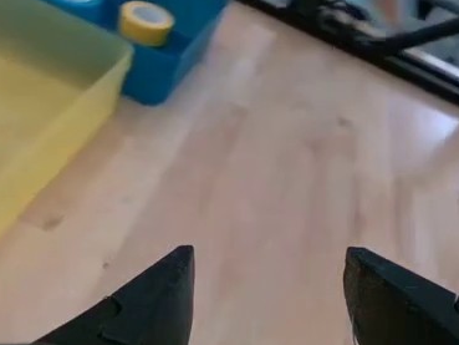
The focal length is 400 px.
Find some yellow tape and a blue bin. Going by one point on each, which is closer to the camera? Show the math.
Yellow tape: at (147, 20), depth ≈ 47.4 cm
Blue bin: at (172, 65), depth ≈ 37.7 cm
Depths: 37.7 < 47.4
Closer to the camera: blue bin
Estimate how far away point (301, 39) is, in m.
0.652
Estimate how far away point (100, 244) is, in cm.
29.7
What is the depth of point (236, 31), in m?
0.595
